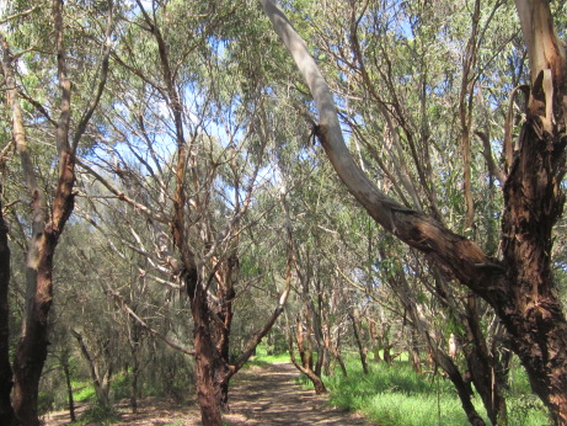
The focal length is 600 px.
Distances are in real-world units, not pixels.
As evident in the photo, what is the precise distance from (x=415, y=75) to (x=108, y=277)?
8352 mm

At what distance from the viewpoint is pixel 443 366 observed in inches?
269

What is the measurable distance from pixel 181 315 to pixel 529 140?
12971mm

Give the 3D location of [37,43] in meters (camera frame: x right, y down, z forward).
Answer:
(-3.57, -2.45, 8.57)

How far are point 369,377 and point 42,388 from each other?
8.82m

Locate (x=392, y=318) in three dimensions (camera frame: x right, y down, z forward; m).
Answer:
(2.74, 2.65, 15.36)

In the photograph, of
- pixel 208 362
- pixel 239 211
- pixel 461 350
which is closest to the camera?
pixel 461 350

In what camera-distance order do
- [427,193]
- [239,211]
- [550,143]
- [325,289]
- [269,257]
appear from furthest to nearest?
[325,289] > [269,257] > [239,211] > [427,193] > [550,143]

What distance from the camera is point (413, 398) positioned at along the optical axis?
458 inches

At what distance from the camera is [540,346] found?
10.8 feet

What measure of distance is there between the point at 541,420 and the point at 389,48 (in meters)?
5.47

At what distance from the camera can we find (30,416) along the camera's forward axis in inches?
169

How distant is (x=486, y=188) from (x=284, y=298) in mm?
5049

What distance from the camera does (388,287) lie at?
10041 millimetres

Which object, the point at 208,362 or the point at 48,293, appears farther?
the point at 208,362

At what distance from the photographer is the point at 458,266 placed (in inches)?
135

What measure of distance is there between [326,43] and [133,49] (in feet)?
15.2

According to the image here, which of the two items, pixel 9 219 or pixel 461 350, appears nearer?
pixel 461 350

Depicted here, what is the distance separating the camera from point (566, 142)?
3.32 metres

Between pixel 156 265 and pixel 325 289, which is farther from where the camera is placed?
pixel 325 289

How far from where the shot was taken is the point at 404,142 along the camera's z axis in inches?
359

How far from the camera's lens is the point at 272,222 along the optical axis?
630 inches

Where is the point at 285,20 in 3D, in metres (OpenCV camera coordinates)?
(0.02, -1.48, 4.65)
